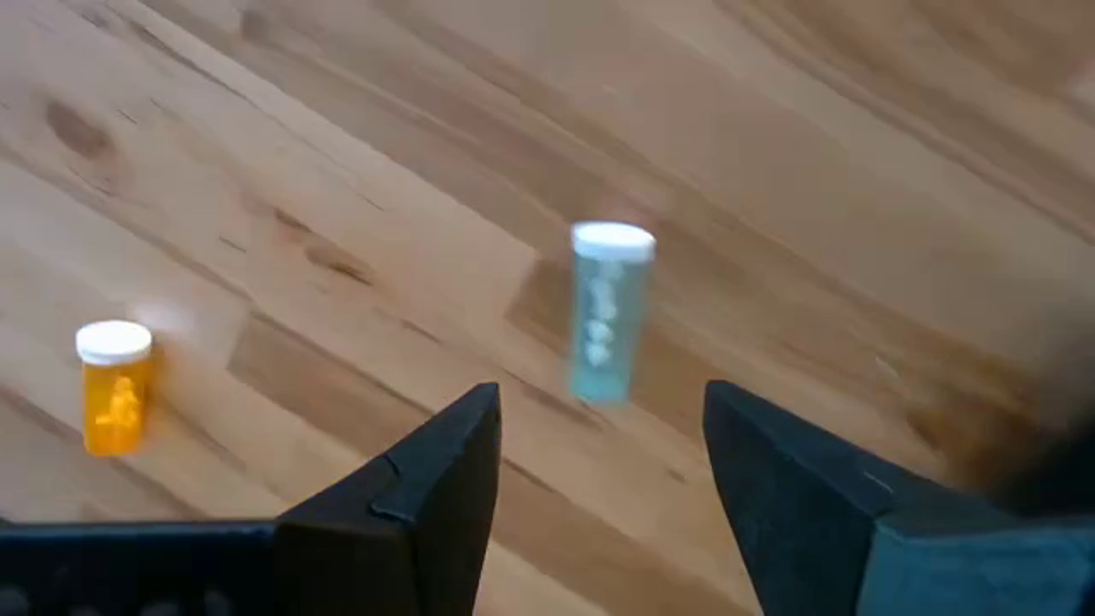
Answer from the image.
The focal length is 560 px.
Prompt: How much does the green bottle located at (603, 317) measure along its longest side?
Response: Approximately 0.076 meters.

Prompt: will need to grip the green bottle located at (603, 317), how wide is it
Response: Approximately 0.028 meters.

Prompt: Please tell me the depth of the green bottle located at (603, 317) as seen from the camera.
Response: Approximately 0.214 meters.

